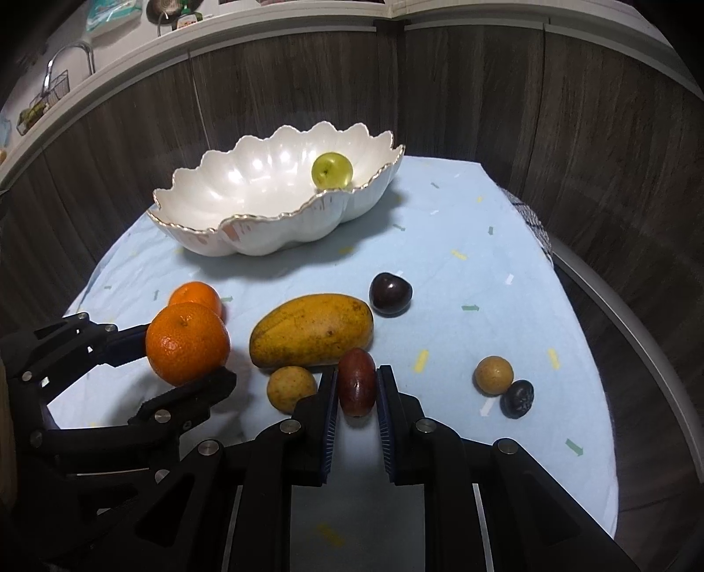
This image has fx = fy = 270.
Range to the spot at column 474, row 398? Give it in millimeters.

139 mm

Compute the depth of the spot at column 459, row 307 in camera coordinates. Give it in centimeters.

18.3 cm

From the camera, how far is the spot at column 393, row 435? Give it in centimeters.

7.8 cm

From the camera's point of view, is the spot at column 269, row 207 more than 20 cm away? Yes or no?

yes

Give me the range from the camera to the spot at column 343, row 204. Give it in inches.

7.6 in

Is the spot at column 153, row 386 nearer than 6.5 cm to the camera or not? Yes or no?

no

